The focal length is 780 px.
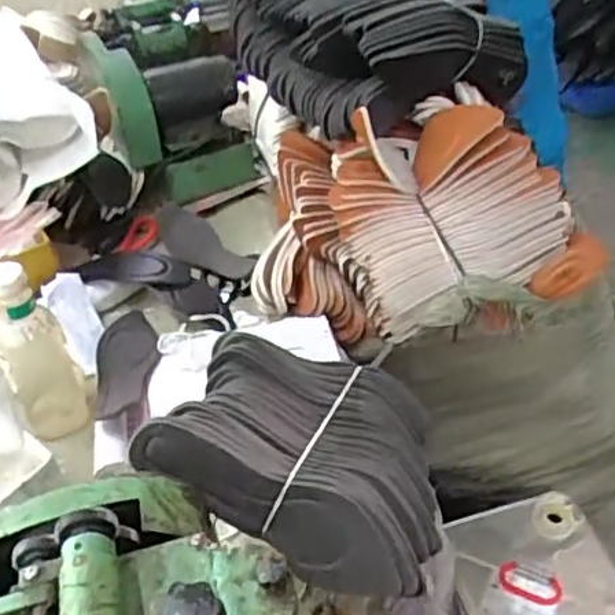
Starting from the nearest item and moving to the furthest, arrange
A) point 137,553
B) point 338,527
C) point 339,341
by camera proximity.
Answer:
1. point 137,553
2. point 338,527
3. point 339,341

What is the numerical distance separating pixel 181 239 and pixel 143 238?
60 mm

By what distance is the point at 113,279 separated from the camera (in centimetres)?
108.9

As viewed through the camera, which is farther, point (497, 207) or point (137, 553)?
point (497, 207)

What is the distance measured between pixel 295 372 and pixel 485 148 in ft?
1.094

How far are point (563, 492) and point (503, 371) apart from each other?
0.284m

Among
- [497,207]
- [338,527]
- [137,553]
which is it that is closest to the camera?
[137,553]

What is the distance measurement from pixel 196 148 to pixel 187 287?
25.2cm

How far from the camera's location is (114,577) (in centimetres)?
49.1

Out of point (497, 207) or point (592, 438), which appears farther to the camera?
point (592, 438)

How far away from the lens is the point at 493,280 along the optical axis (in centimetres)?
96.4

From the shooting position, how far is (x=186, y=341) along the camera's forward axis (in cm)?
102.4

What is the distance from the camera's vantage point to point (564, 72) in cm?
243.6

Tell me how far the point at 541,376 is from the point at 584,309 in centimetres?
13.8

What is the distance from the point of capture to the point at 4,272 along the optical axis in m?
0.814

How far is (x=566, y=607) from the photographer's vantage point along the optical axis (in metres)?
1.073

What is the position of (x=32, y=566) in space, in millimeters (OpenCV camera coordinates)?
(-179, 168, 510)

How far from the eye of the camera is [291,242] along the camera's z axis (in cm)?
104.6

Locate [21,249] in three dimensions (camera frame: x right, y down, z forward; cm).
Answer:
(-39.7, -8.1, 109.6)

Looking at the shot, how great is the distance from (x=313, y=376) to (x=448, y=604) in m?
0.461

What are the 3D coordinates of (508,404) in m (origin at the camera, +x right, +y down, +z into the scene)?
(0.302, 0.145, 1.157)

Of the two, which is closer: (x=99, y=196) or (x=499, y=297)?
(x=499, y=297)

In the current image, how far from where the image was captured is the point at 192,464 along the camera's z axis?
0.640m
